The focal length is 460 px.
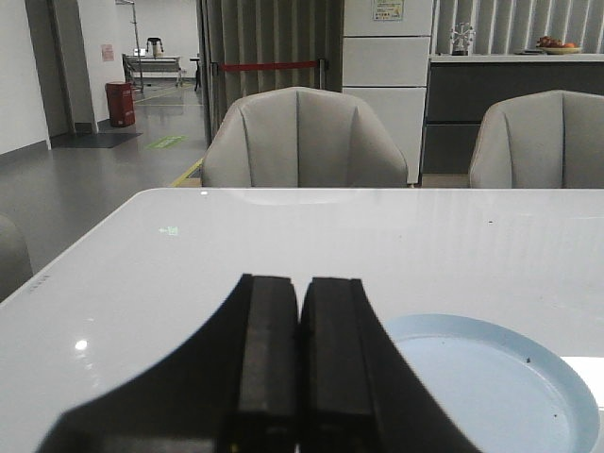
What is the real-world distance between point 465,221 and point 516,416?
0.426m

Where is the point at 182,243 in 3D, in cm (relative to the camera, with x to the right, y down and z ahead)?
(-17.3, 5.5, 66.7)

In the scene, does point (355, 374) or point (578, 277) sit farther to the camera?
point (578, 277)

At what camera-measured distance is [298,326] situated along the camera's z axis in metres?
0.097

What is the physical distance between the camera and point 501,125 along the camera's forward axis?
105.4cm

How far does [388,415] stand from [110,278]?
554 mm

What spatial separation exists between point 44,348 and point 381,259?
0.395 m

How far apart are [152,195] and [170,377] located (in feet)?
2.774

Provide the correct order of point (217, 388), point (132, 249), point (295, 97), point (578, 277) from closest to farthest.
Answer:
point (217, 388)
point (578, 277)
point (132, 249)
point (295, 97)

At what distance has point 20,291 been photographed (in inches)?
21.11

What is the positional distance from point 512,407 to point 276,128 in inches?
36.02

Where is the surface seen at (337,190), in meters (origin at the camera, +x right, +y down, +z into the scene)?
(0.068, -0.030, 0.913)

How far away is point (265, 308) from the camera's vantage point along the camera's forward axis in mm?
99

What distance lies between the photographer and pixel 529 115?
106.8cm

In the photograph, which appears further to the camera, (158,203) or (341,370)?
(158,203)

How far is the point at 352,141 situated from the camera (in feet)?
3.788

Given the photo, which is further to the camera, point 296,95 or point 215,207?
point 296,95

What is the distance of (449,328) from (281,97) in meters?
0.855

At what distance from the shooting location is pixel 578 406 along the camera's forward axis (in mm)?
364

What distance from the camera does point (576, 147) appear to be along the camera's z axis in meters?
1.062

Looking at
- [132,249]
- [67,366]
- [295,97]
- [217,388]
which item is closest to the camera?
[217,388]

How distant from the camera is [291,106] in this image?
1194 mm

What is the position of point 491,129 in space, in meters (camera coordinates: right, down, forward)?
(0.426, -0.171, 1.052)
